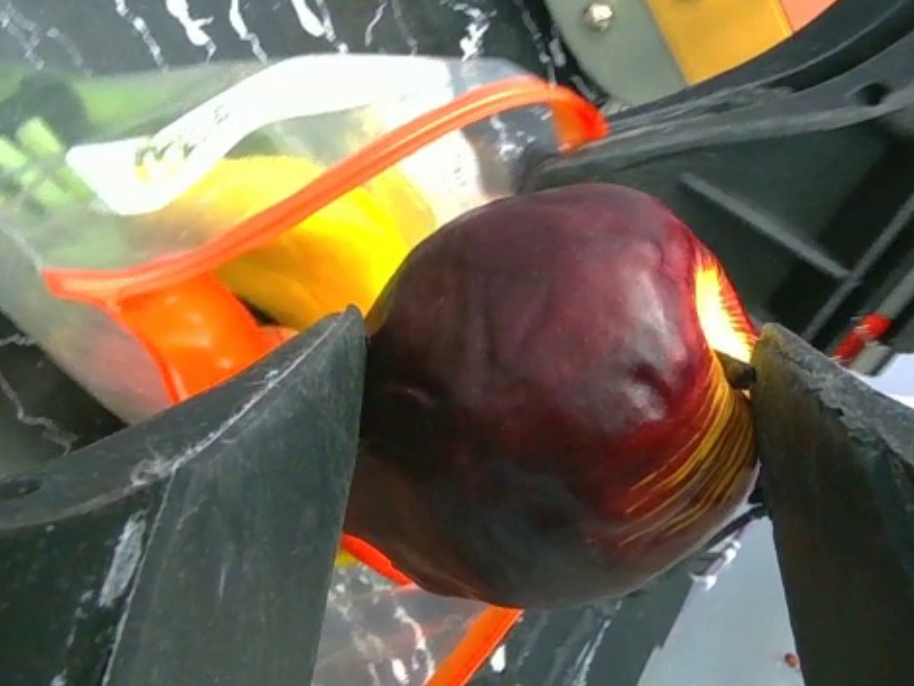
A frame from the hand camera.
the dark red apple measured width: 2.4 inches
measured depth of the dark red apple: 4.9 inches
